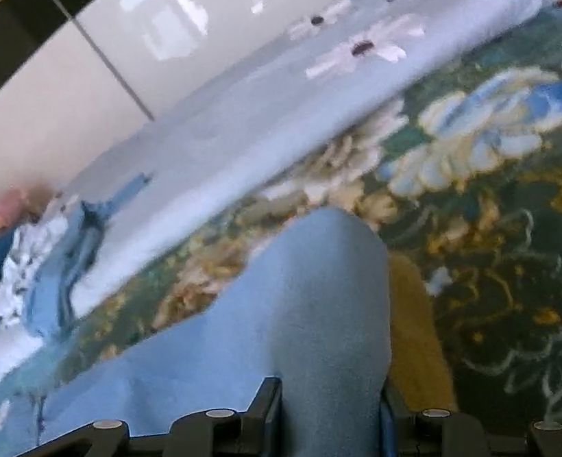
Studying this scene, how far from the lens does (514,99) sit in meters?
0.42

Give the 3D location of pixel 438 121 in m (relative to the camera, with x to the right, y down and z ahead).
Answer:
(0.153, -0.107, 0.483)

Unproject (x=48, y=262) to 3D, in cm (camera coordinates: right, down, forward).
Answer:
(-37.4, 4.7, 76.4)

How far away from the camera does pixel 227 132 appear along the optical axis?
0.80 meters

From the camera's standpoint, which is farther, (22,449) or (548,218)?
(22,449)

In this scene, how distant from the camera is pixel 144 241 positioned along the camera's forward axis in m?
0.70

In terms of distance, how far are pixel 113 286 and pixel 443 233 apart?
0.52 meters

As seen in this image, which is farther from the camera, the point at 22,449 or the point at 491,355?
the point at 22,449

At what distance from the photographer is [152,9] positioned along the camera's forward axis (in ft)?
5.77

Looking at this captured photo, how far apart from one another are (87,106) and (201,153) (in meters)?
1.35

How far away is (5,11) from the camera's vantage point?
171.2 cm

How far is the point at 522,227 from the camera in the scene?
0.957ft

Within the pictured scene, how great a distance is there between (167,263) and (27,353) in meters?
0.34

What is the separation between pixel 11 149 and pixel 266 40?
1.16 m

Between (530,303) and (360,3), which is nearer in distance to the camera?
(530,303)

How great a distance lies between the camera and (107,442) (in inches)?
3.20

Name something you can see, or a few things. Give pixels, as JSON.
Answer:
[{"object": "pale blue flowered quilt", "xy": [304, 78]}]

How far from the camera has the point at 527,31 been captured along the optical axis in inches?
20.60
